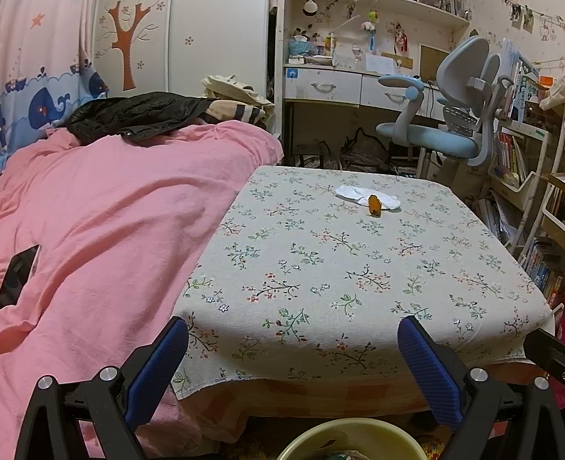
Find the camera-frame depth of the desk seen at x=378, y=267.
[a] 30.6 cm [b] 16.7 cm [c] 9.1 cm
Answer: [a]
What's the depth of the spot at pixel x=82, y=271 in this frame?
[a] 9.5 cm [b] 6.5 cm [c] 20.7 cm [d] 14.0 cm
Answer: [c]
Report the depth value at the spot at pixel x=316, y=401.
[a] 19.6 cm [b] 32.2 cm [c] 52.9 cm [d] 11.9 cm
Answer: [b]
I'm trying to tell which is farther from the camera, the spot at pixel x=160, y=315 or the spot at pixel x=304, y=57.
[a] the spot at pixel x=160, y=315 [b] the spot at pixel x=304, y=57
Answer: [b]
